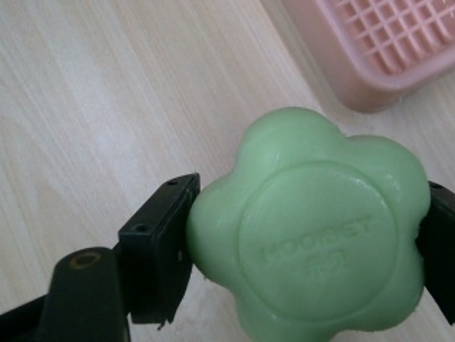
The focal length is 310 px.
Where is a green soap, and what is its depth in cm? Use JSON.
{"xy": [303, 224], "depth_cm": 6.9}
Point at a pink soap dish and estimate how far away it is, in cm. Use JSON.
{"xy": [384, 44], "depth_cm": 16.0}
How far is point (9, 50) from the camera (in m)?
0.168
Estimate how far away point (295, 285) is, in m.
0.071
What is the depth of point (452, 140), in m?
0.173
